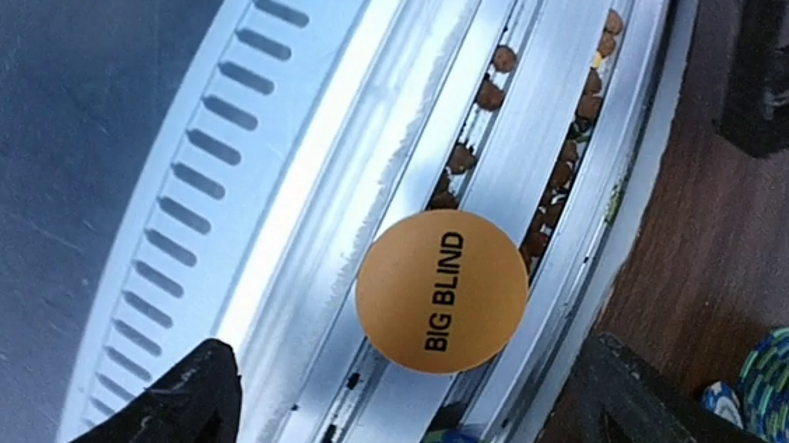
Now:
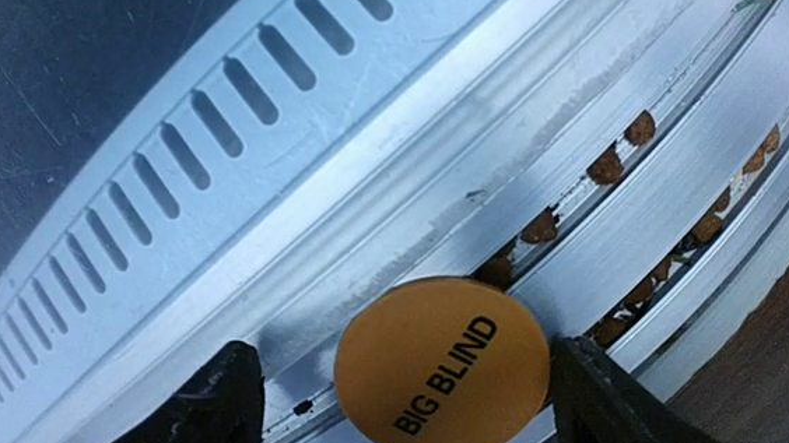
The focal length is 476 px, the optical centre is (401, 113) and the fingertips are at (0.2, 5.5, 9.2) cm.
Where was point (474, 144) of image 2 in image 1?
[386, 116]
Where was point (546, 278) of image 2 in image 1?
[480, 190]
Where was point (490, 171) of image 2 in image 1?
[403, 130]
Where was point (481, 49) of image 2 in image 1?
[363, 49]
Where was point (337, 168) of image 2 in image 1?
[297, 173]
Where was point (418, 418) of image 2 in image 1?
[441, 334]
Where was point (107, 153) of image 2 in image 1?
[123, 239]
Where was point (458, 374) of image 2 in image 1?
[453, 284]
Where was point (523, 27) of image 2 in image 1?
[386, 22]
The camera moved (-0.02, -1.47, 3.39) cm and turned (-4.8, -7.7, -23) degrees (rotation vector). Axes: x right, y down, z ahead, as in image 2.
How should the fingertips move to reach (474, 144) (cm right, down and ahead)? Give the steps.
In image 1: (386, 116)
Lens distortion: small
With the camera's turn undone = (386, 116) rotated by (4.8, 7.7, 23) degrees = (457, 84)
Parallax in y = 84 - 144 = -60 px
Pixels from centre = 84 - 113 = -29 px
Depth = (focal length × move down - pixels from centre × move ahead) / parallax = (476 × (-1.47) - (-29) × 3.39) / (-60) = (-699.72 - (-98.31)) / (-60) = -601.41 / (-60) = 10.0 cm
Right of the camera = (x - centre x) × depth / focal length = (474 - 401) × 10.0 / 476 = 1.5 cm
Down from the camera = (y - centre y) × depth / focal length = (144 - 113) × 10.0 / 476 = 0.7 cm
From the fingertips = (right, down, depth) - fingertips = (1.5, 0.7, 10.0) - (0.2, 5.5, 9.2) = (1.3, -4.8, 0.8) cm
Would closing now pinch that exact spot? no
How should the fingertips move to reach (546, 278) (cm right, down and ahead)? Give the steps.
In image 1: (480, 190)
Lens distortion: too large to triangulate
Estimated depth ≈ 9.8 cm
Right of the camera ≈ 3.2 cm
Down from the camera ≈ 3.7 cm
From the fingertips = (right, down, depth) - fingertips = (3.2, 3.7, 9.8) - (0.2, 5.5, 9.2) = (3.0, -1.8, 0.6) cm
Would closing now pinch that exact spot? maybe
